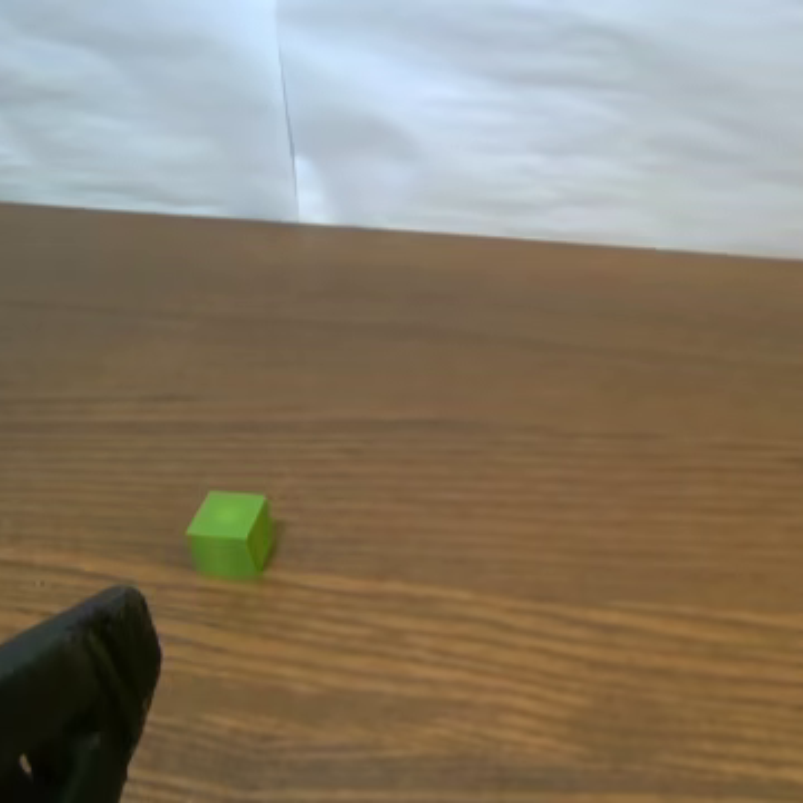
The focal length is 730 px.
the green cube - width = 4 cm
